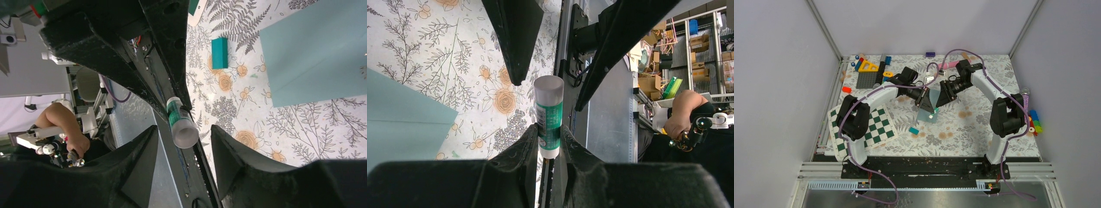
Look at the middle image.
Operator: I want the one farther from the camera, the glue stick seen at [549, 110] or the point at [530, 113].
Robot: The point at [530, 113]
Operator: Identify the one closer to the camera: the point at [705, 34] or the point at [390, 75].
Robot: The point at [390, 75]
Operator: In this photo, does the point at [667, 25] lie less than 7000mm from the point the shot was taken from?
Robot: Yes
Operator: camera to the point at [649, 67] distance pls
Robot: Approximately 3273mm
Operator: Tell me which of the point at [393, 47] and the point at [631, 111] sits nearer to the lens.
Robot: The point at [393, 47]
Operator: Determine the distance from the glue stick seen at [549, 110] to the point at [649, 67].
Robot: Approximately 3659mm
